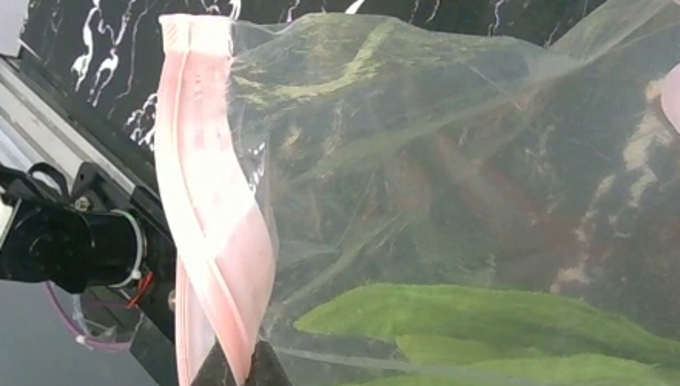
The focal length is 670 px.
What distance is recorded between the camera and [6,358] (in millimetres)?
673

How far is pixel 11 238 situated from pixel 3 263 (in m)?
0.019

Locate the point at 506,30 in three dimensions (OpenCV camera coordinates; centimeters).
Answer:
(9.0, -8.8, 39.3)

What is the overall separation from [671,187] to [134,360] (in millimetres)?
422

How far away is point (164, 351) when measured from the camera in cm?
53.3

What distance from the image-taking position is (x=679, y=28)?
0.353 m

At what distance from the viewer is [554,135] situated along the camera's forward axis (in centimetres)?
36.0

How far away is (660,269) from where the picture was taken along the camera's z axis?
1.098 feet

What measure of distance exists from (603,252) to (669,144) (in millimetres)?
59

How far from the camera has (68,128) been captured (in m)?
0.627

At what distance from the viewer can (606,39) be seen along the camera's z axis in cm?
36.8

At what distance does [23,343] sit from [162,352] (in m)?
0.222

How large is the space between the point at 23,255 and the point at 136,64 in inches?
8.15

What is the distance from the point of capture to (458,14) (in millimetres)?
409

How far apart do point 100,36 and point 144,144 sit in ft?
0.389

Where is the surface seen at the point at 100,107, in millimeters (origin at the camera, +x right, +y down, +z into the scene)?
(-217, -78, 596)

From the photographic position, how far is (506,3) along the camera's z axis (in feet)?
1.294

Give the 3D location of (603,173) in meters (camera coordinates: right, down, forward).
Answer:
(0.128, -0.008, 0.350)

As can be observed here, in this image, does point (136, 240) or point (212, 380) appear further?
point (136, 240)
